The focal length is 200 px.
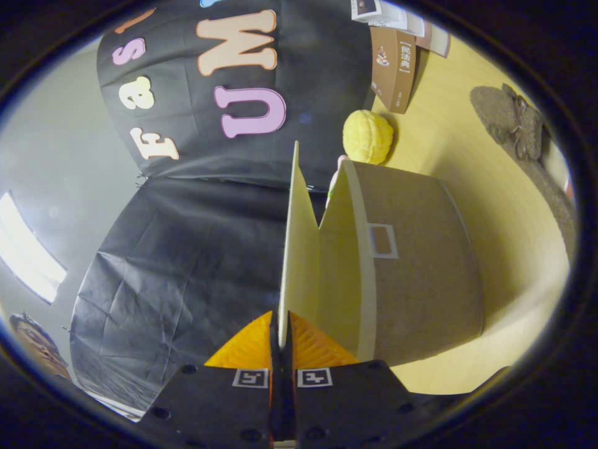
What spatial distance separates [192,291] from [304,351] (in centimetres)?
75.4

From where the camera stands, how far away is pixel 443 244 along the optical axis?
0.165 meters

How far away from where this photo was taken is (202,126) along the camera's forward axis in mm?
782

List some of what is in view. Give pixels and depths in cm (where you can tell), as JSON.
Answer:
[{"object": "lid", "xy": [298, 249]}, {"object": "brown book", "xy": [393, 65]}, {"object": "storage box", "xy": [415, 274], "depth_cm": 14.7}, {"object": "desk", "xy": [501, 206]}, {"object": "yellow knitted ball", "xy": [367, 136], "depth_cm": 38.8}]

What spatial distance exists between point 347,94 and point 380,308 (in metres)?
0.810

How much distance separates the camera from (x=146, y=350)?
491 millimetres

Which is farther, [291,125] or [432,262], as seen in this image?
[291,125]

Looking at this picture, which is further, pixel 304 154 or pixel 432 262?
pixel 304 154

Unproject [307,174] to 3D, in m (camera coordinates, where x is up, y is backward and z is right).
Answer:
(0.293, -1.027, 0.046)

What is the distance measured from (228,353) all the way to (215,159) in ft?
3.592

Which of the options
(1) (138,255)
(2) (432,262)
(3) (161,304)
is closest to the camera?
(2) (432,262)

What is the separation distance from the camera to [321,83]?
581 mm

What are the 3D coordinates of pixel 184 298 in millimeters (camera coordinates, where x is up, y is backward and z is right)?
(-327, -654, -439)

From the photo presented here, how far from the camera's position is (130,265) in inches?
27.76

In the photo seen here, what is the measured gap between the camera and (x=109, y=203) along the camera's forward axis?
95.5 cm

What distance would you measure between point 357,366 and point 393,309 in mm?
79

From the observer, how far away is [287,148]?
0.893 metres

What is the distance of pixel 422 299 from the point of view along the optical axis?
13.3 cm
